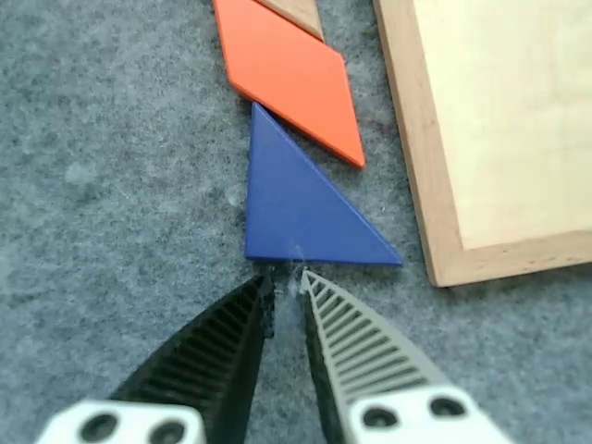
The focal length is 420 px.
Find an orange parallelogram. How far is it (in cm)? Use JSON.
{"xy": [284, 69], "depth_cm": 12.6}
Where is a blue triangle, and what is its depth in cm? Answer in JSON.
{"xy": [301, 219], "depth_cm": 12.3}
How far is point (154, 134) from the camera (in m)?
0.136
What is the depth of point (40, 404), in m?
0.134
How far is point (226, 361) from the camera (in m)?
0.091
